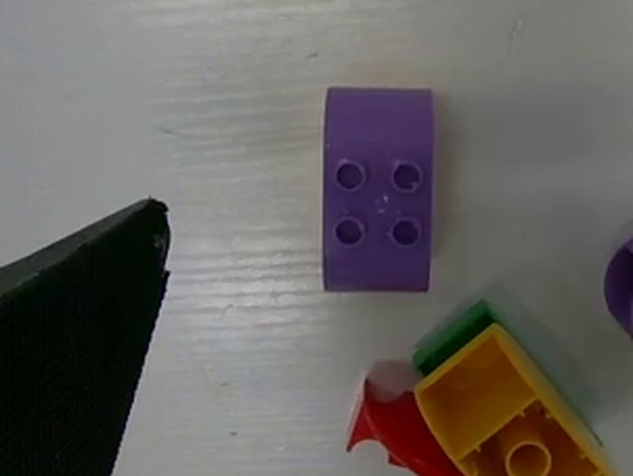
Question: which direction does the yellow brick at 516,437 have to move sideways to be centered in the pic?
Answer: left

Question: Which way across the photo must the purple brick at 378,189 be dragged so that it reaches the yellow brick at 516,437? Answer right or left.
Answer: right

Question: Does the purple brick at 378,189 have a width larger than 0.06 metres? Write 1 for yes and 0 for no.
Answer: 0

Question: Considering only the image's vertical axis, to reach the purple brick at 378,189, which way does the yellow brick at 516,437 need to move?
Answer: up

